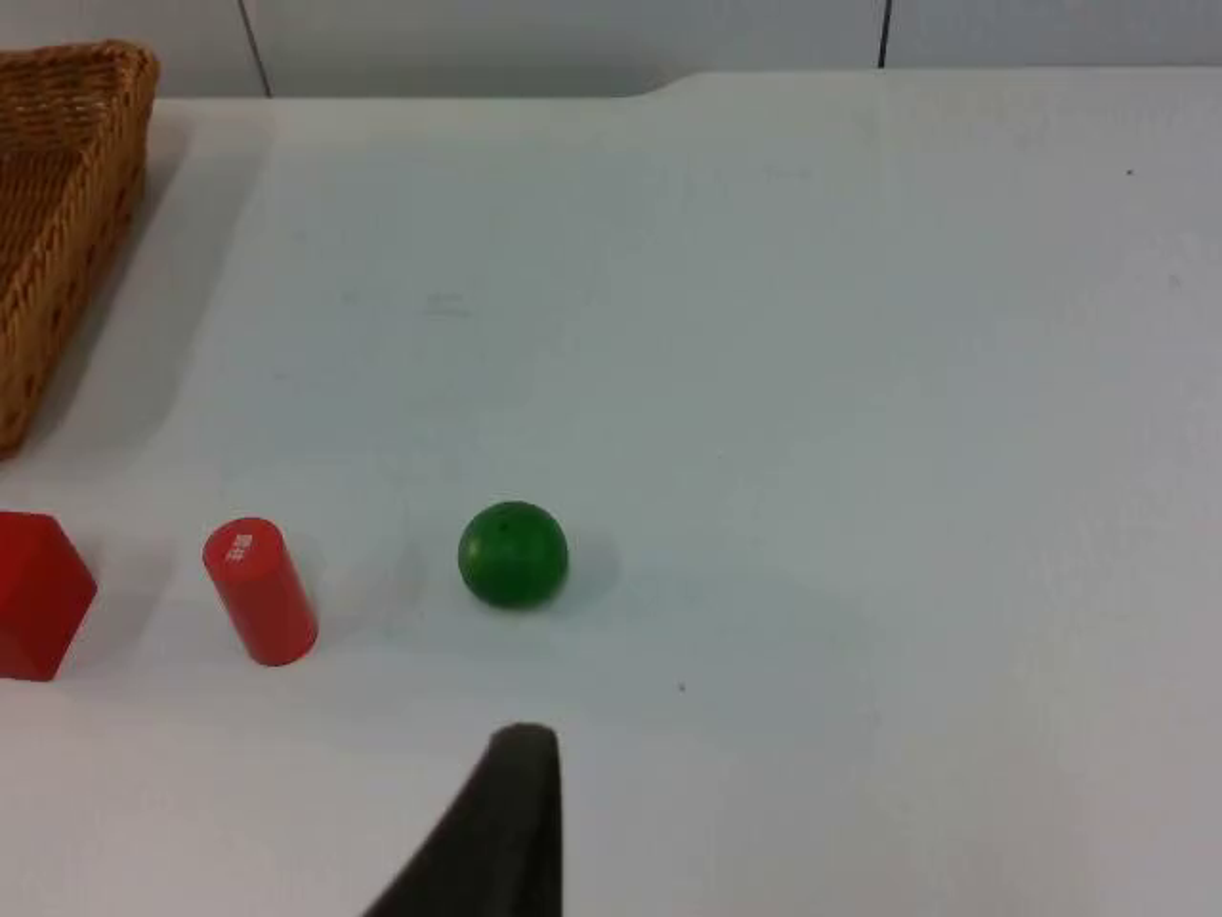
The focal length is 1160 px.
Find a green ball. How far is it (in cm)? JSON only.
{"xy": [512, 554], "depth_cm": 44.4}
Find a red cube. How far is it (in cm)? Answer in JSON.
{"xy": [35, 595], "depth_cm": 44.6}
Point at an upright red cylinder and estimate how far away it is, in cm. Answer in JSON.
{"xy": [260, 591], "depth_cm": 42.4}
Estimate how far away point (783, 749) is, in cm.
42.4
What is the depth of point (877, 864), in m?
0.395
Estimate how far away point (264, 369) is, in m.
0.574
